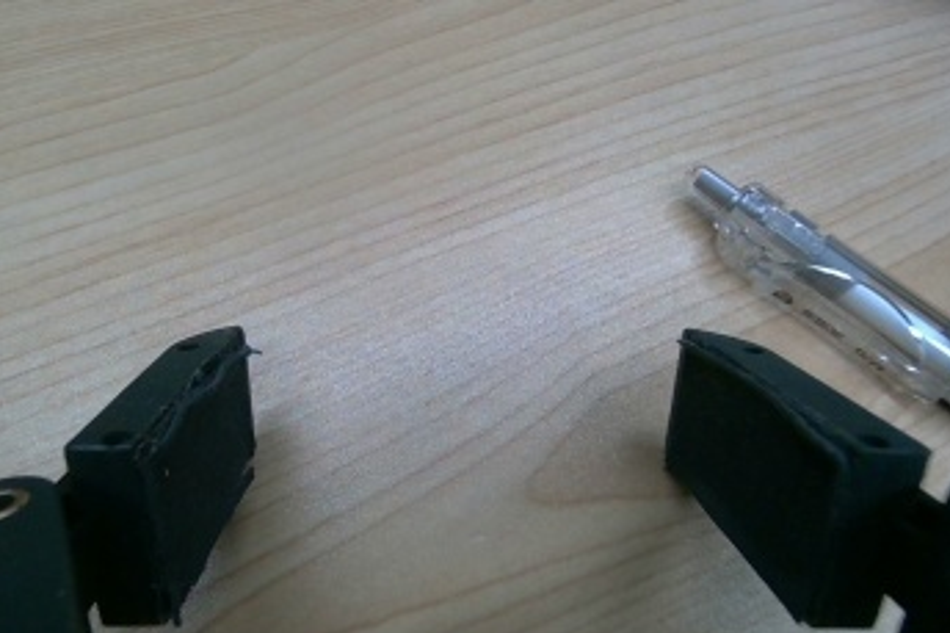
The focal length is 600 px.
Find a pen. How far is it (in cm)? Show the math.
Pixel: (829, 291)
Edge pixels: (819, 329), (866, 261)
Apparent span = sqrt((866 - 819)**2 + (329 - 261)**2) = 83 px
Real span ~ 1.5 cm
Depth = focal length * real span / apparent span = 600 * 1.5 / 83 = 10.8 cm
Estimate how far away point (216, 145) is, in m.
0.140
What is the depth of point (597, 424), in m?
0.108
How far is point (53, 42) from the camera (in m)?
0.157
